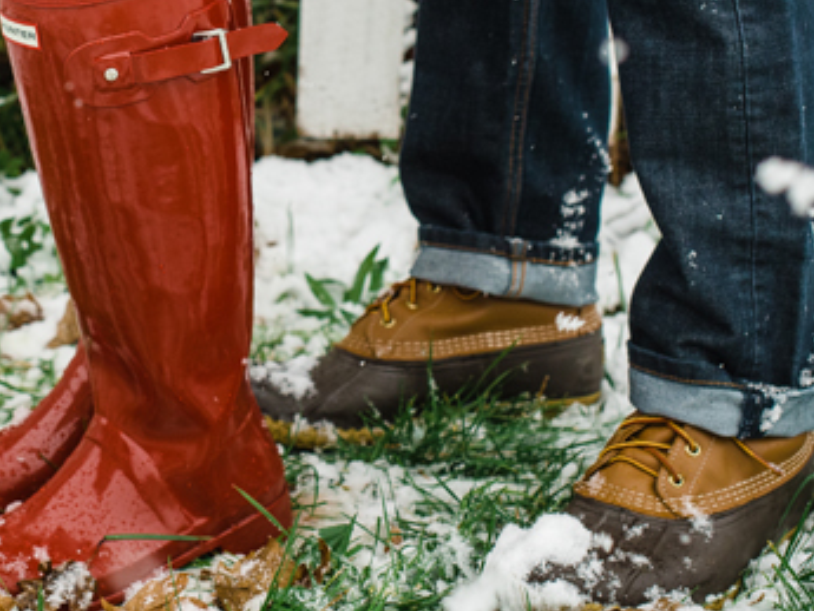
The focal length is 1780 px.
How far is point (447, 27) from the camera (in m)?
1.166
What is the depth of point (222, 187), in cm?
98.6
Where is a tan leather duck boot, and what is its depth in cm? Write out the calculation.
Pixel: (442, 357)
Endpoints: (253, 380), (602, 333)
Size in the image = sqrt((602 - 253)^2 + (380 - 333)^2) = 352 px
Actual size: about 23.3 cm
Distance = focal length * actual size / size in the image = 1780 * 23.3 / 352 = 117.8 cm
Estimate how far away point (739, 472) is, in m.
0.984
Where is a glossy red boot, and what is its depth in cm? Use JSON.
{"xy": [147, 274], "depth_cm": 97.4}
